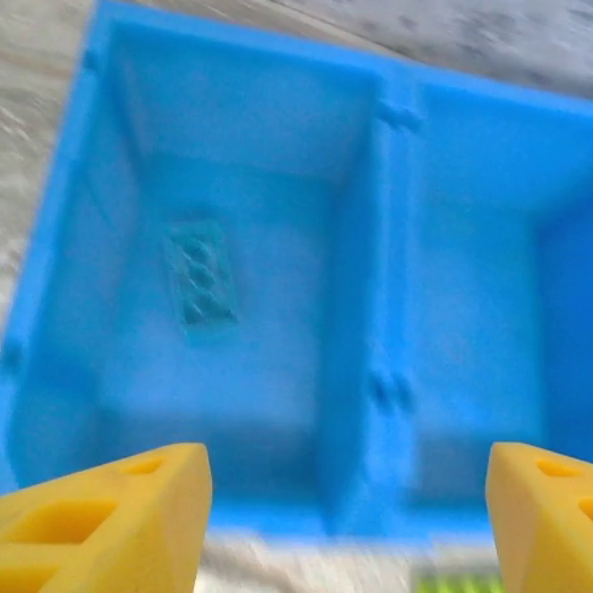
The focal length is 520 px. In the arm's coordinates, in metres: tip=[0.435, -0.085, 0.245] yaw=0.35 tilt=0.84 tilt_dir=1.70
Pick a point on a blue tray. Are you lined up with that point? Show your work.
Blue tray: pixel (339, 266)
Where the gripper would land if it went straight down: (254, 475)
Offset right in the image ≈ 0.041 m
Offset up in the image ≈ 0.117 m
Image right, in the arm's axes = (cos(yaw), sin(yaw)) = (cos(0.35), sin(0.35)) = (0.939, 0.343)
Image up, in the arm's axes = (-sin(yaw), cos(yaw)) = (-0.343, 0.939)
Move = offset right · image right + offset up · image up = 0.041 · (0.939, 0.343) + 0.117 · (-0.343, 0.939) = (-0.002, 0.124) m
Goal = tip + move = (0.435, -0.085) + (-0.002, 0.124) = (0.433, 0.039) m
Distance to move = √((-0.002)² + 0.124²) = 0.124 m
Lined up (within 0.02 m)? 0.124 ≥ 0.02, so no
